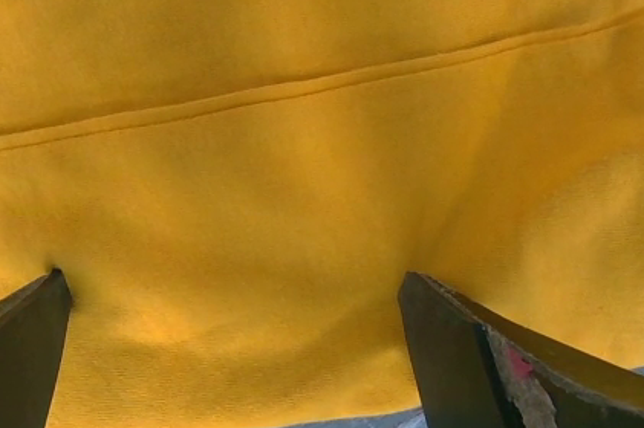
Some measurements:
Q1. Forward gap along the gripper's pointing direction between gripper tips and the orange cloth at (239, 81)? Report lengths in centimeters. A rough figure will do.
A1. I'd say 3 cm.

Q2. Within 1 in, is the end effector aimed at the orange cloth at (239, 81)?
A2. no

